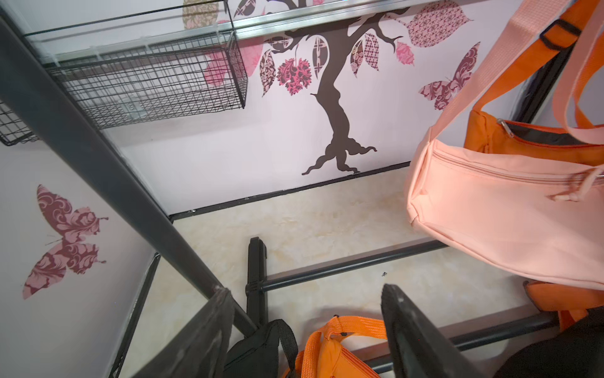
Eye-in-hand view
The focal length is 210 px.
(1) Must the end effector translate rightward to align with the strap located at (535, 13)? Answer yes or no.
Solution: yes
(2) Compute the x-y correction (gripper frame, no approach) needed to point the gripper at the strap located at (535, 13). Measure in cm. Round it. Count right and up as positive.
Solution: [18, 12]
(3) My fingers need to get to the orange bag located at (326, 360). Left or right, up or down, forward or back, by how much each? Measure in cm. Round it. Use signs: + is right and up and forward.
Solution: [3, -28, 11]
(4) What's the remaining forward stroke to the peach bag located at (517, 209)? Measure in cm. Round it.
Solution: 15
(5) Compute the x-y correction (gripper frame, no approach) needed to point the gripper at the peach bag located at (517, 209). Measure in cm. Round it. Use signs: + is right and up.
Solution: [25, -5]
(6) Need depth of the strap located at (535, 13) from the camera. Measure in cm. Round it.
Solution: 17
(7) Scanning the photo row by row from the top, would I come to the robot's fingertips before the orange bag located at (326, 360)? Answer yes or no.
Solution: yes
